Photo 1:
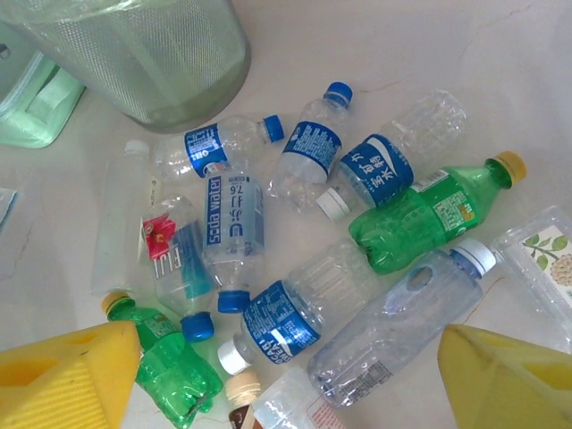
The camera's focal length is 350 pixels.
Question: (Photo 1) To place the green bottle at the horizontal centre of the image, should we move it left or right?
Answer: left

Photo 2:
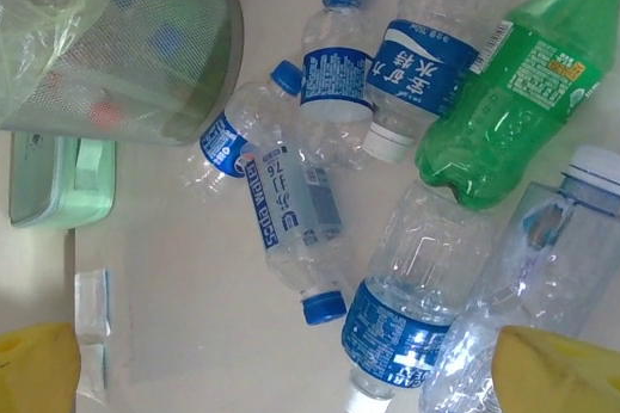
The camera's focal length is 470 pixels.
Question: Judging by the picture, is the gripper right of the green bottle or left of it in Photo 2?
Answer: left

